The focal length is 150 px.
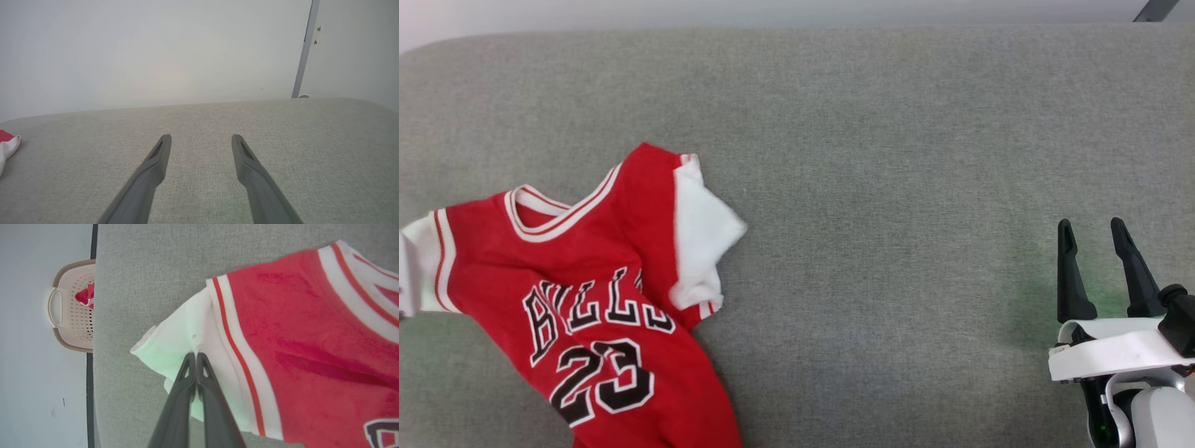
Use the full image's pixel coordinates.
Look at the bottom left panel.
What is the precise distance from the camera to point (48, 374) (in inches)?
18.18

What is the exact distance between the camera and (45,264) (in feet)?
1.31

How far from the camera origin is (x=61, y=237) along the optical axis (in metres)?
0.42

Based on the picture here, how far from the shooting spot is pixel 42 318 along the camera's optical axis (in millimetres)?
420

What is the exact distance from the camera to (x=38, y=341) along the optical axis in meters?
0.42

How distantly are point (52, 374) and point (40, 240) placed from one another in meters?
0.39

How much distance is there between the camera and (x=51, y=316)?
440 mm

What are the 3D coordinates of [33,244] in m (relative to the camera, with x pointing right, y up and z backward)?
(-0.417, 0.224, -0.360)

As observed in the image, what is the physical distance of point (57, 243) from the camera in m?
0.41

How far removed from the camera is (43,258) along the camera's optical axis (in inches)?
15.39

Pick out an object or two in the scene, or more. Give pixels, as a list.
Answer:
- beige perforated basket (69, 311)

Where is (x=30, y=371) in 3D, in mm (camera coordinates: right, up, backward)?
(-474, -111, -412)
